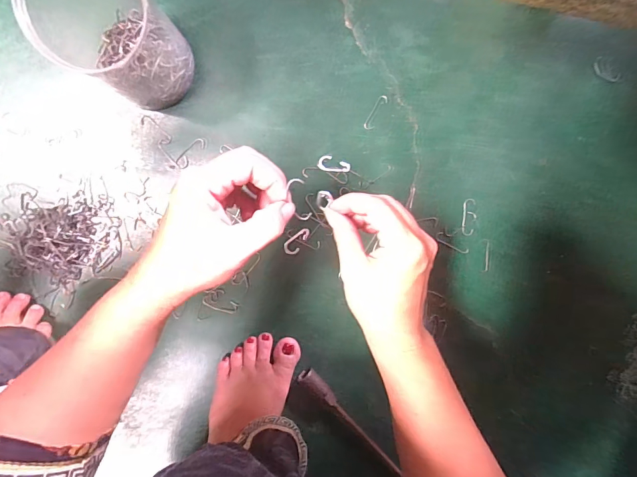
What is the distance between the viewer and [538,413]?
1.721 ft

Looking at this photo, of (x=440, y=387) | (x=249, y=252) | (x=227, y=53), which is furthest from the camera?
(x=227, y=53)

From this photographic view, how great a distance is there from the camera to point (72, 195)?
0.44 m

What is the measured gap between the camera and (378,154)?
17.17 inches

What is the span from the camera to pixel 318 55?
1.401ft

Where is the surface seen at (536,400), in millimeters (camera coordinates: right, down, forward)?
(307, 228, 525)

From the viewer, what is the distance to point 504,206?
1.441 ft

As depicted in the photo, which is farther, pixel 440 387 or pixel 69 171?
pixel 69 171

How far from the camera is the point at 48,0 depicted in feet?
1.29

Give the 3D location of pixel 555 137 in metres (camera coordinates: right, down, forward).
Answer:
(0.279, -0.119, 0.441)

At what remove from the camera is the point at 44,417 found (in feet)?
0.71

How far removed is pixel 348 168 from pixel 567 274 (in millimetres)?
328

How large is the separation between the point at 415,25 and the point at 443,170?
167 millimetres

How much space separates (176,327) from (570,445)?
54.3cm

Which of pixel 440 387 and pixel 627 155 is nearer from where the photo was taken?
pixel 440 387

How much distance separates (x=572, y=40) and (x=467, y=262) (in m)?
0.28

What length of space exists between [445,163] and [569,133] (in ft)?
0.49

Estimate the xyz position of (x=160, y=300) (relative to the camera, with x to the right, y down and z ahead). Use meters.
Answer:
(-0.100, 0.040, 0.234)

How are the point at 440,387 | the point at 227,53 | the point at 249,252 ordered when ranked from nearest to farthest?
1. the point at 249,252
2. the point at 440,387
3. the point at 227,53

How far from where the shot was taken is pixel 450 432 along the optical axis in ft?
0.85

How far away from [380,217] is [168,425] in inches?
15.69

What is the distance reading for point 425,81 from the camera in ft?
1.42

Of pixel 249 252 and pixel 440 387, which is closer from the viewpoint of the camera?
pixel 249 252
